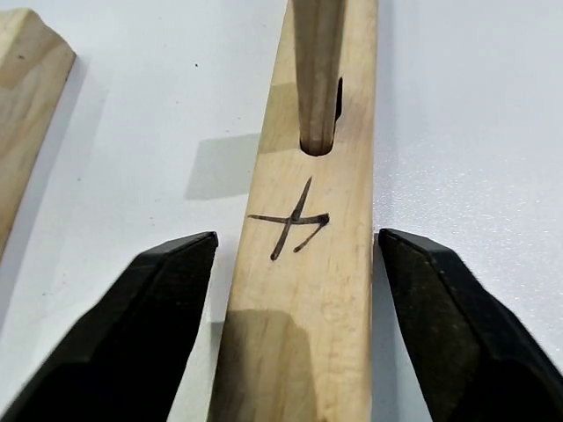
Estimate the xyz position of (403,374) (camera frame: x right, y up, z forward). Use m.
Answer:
(0.038, -0.051, 0.091)

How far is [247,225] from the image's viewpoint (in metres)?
0.087

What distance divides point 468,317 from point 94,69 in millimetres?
218

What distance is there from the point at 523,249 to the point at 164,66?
0.196 meters

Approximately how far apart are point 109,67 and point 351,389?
8.06 inches

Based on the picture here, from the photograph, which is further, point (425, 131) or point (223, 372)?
point (425, 131)

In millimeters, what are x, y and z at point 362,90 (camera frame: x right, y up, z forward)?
(27, 50, 99)

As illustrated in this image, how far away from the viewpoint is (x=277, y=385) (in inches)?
2.69

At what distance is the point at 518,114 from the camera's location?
4.63 inches

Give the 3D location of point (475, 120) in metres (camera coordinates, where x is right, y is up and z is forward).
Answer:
(0.082, 0.046, 0.119)

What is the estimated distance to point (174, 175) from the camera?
13.0 cm

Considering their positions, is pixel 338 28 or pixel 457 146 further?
pixel 457 146

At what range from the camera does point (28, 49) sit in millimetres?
140

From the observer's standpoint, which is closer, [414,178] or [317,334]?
[317,334]

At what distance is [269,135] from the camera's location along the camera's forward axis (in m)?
0.097

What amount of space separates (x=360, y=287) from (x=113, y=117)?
0.157 m

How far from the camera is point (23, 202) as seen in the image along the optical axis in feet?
0.446

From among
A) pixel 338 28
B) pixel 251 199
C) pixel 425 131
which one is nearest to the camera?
pixel 338 28

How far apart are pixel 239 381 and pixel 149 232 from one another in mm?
82

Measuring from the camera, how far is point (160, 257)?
0.071 metres

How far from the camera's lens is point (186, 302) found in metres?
0.082

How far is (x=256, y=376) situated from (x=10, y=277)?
13.4 cm

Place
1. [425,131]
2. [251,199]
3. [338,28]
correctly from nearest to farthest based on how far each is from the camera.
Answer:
[338,28], [251,199], [425,131]
